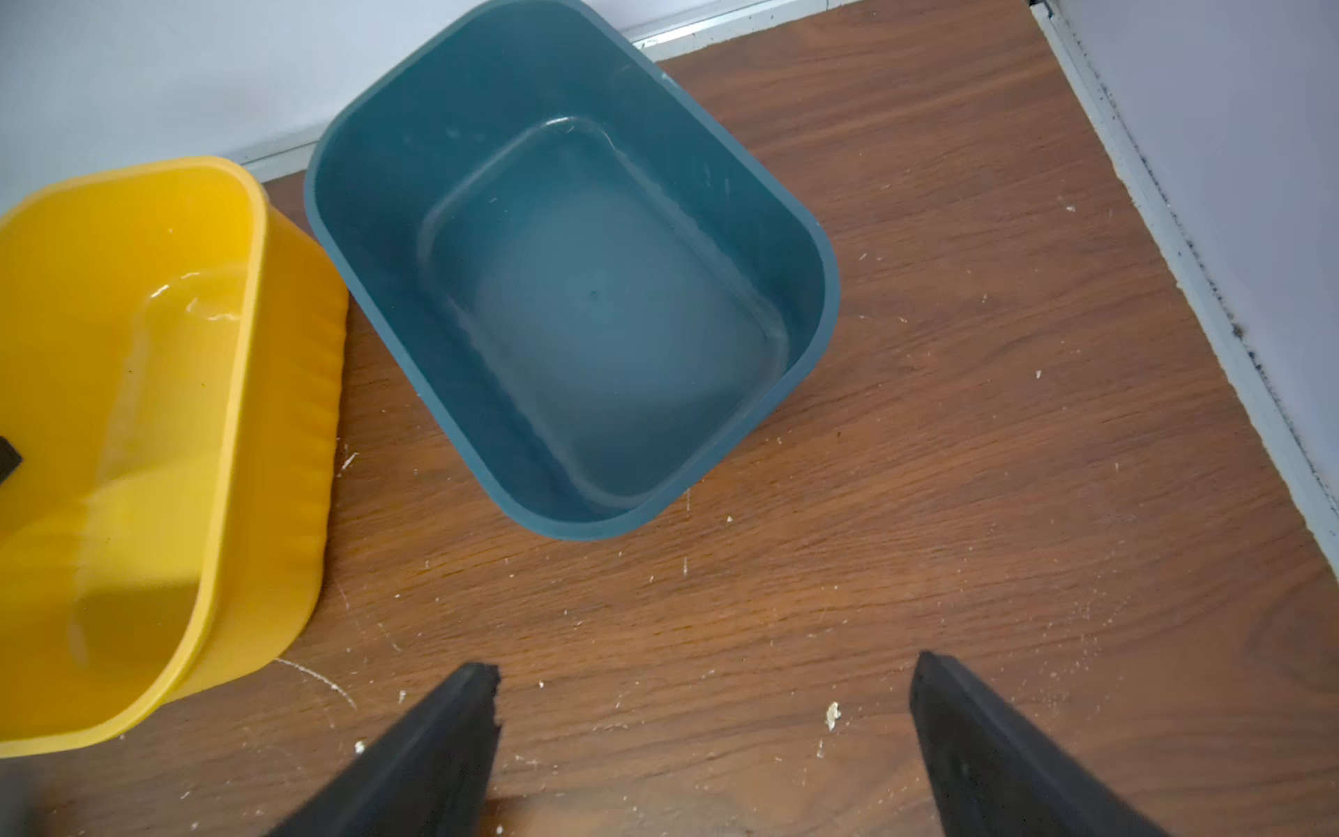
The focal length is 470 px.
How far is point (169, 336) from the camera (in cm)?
28.6
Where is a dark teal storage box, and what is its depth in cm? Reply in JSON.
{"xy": [588, 271], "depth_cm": 26.9}
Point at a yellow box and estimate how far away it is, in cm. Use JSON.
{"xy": [174, 303], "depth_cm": 28.9}
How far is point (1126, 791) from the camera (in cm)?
19.0
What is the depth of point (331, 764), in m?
0.220
